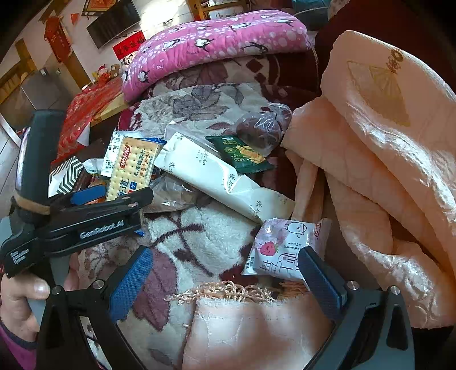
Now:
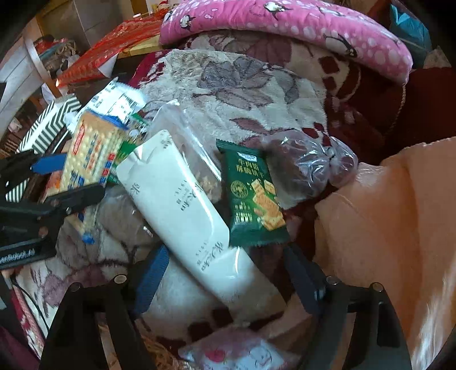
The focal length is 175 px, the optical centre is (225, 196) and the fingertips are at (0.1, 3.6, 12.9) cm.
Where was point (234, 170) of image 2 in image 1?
[222, 144]
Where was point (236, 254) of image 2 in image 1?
[245, 177]
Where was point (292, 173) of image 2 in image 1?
[256, 133]
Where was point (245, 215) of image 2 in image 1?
[239, 158]
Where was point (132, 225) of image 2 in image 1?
[175, 195]
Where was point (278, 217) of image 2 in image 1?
[259, 157]
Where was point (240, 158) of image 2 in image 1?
[223, 139]
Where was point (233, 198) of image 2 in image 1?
[228, 154]
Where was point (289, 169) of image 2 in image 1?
[254, 133]
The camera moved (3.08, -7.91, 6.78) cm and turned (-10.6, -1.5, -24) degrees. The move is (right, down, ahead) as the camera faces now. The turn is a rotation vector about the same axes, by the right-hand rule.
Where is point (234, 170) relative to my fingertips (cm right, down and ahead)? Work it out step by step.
In image 1: (222, 144)
Lens distortion: small
Corrected for the turn = (222, 144) rotated by (10.6, 1.5, 24) degrees = (257, 112)
Shift in y = 112 - 170 = -58 px
Pixels from centre = 112 - 196 = -84 px
Depth = (focal length × move down - pixels from centre × move ahead) / shift = (175 × (-7.91) - (-84) × 6.78) / (-58) = (-1384.25 - (-569.52)) / (-58) = -814.73 / (-58) = 14.0 cm
Right of the camera = (x - centre x) × depth / focal length = (234 - 225) × 14.0 / 175 = 0.7 cm
Down from the camera = (y - centre y) × depth / focal length = (170 - 196) × 14.0 / 175 = -2.1 cm
From the fingertips = (right, down, depth) - fingertips = (0.7, -2.1, 14.0) - (0.1, 3.6, 12.9) = (0.6, -5.7, 1.1) cm
Would the fingertips close on that exact spot? no
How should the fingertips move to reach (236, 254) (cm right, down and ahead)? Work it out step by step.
In image 1: (245, 177)
Lens distortion: small
Corrected for the turn = (245, 177) rotated by (10.6, 1.5, 24) degrees = (263, 155)
Shift in y = 155 - 254 = -99 px
Pixels from centre = 155 - 196 = -41 px
Depth = (focal length × move down - pixels from centre × move ahead) / shift = (175 × (-7.91) - (-41) × 6.78) / (-99) = (-1384.25 - (-277.98)) / (-99) = -1106.27 / (-99) = 11.2 cm
Right of the camera ≈ 0.8 cm
Down from the camera ≈ 3.8 cm
From the fingertips = (right, down, depth) - fingertips = (0.8, 3.8, 11.2) - (0.1, 3.6, 12.9) = (0.7, 0.2, -1.7) cm
Would the fingertips close on that exact spot? yes
